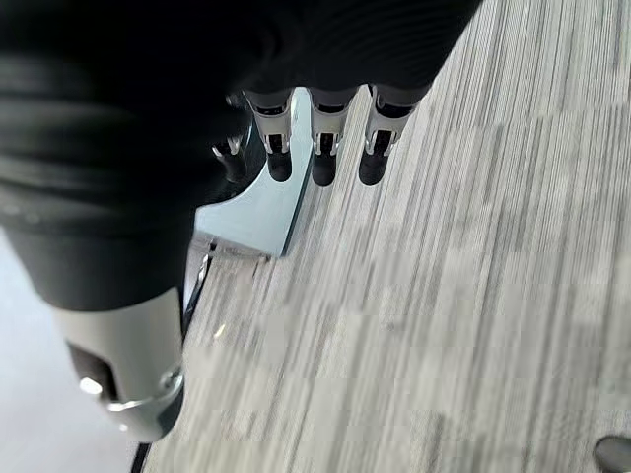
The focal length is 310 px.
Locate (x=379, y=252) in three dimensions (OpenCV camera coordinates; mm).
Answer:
(224, 4, 886)

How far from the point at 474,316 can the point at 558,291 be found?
0.512ft

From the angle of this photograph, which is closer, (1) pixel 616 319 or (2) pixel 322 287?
(1) pixel 616 319

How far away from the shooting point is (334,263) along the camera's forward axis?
994 mm

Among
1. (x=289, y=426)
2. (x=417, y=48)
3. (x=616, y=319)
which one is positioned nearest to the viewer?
(x=417, y=48)

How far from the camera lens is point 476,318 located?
67.4cm

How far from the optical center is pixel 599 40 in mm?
646

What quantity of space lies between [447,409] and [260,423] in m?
0.632

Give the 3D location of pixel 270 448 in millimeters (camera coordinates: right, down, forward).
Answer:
(-94, 626, 988)

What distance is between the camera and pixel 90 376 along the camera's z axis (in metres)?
0.067

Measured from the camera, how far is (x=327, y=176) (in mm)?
193

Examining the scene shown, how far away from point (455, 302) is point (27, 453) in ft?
4.920

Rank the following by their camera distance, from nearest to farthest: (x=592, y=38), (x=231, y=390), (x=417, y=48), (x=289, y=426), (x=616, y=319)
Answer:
(x=417, y=48)
(x=616, y=319)
(x=592, y=38)
(x=289, y=426)
(x=231, y=390)

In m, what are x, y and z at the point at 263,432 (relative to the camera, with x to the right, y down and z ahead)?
(-0.121, 0.595, 1.026)

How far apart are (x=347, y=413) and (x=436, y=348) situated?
305 mm

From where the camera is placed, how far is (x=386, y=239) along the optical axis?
88.0 centimetres

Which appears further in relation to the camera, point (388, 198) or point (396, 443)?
point (388, 198)

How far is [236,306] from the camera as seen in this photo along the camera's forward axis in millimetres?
1310

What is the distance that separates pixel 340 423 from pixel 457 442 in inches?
11.92

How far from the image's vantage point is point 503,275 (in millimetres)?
660

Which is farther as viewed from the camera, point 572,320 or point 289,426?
point 289,426

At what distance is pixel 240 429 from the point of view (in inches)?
43.64

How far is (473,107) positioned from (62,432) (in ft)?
5.665
